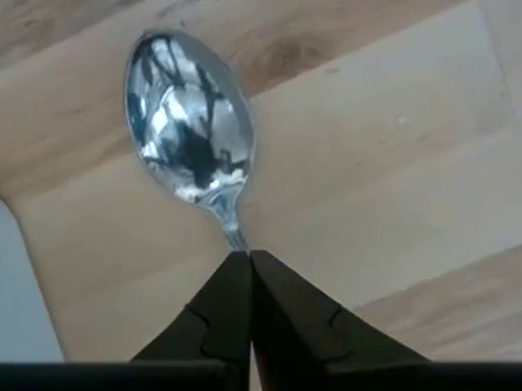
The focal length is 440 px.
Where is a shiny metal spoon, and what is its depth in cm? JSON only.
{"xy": [187, 116], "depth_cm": 13.3}
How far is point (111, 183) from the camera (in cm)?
15.8
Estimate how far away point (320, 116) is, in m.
0.15
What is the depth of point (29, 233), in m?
0.16
